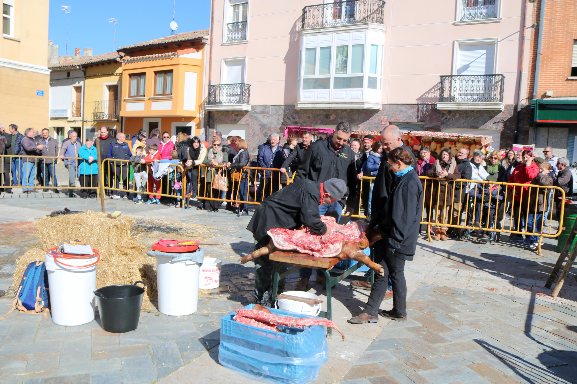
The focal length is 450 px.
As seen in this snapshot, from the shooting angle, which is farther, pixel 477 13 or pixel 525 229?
pixel 477 13

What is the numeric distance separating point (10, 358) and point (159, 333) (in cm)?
115

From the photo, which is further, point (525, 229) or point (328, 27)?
point (328, 27)

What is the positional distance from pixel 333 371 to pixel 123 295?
6.76 feet

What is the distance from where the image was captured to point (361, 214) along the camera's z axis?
10016mm

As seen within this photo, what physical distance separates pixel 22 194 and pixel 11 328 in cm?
1012

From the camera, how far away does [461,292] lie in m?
5.73

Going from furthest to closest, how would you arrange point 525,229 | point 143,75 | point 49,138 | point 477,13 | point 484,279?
point 143,75 → point 477,13 → point 49,138 → point 525,229 → point 484,279

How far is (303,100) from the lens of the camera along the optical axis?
2192 cm

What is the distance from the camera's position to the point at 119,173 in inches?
500

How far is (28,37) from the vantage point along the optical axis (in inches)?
833

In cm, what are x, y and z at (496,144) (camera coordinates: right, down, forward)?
(830, -190, 1800)

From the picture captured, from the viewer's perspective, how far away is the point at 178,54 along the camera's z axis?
26000 millimetres

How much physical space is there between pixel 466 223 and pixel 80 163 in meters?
10.0

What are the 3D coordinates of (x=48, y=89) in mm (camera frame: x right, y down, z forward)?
(-12001, -5103, 22578)

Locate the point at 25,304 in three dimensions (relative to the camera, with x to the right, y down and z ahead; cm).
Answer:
(-255, 109, 438)

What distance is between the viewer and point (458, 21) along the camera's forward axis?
18.7 m

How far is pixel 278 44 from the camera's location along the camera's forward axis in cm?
2322

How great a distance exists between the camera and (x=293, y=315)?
3686mm

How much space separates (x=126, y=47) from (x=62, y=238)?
2545 centimetres

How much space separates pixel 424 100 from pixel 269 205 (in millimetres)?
16690

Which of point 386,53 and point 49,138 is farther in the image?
point 386,53

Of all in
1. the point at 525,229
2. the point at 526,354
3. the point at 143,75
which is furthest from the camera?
the point at 143,75
